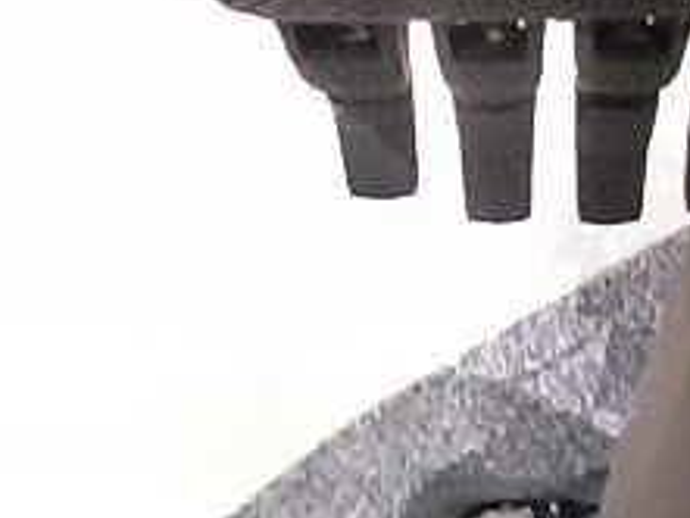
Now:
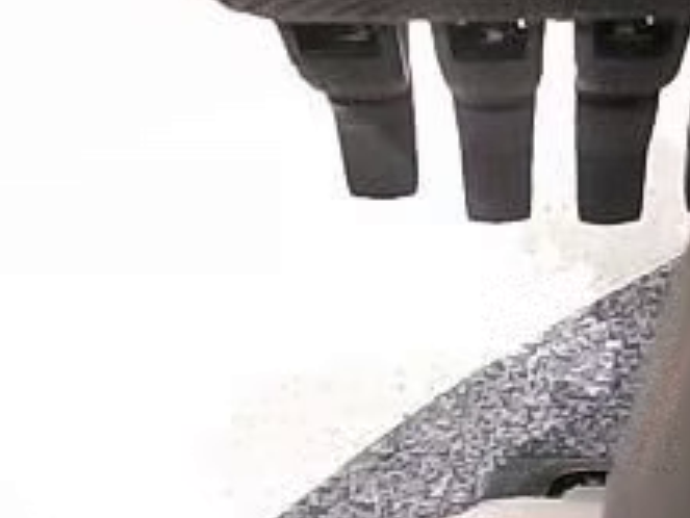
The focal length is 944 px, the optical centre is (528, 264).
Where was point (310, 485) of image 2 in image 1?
[229, 510]
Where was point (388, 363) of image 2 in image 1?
[301, 384]
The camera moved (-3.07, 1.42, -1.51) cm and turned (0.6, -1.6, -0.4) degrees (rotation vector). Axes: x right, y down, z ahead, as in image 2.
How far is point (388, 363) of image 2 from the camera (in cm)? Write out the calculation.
Same point in image 1: (301, 384)
Lens distortion: small
Corrected for the turn = (301, 384) rotated by (-0.6, 1.6, 0.4) degrees = (328, 392)
Shift in x = 328 − 388 = -60 px
Pixels from centre = 328 − 528 = -200 px
Depth = (focal length × move right − pixels from centre × move ahead) ÷ shift = (944 × (-3.07) − (-200) × (-1.51)) ÷ (-60) = (-2898.08 − 302) ÷ (-60) = -3200.08 ÷ (-60) = 53.3 cm
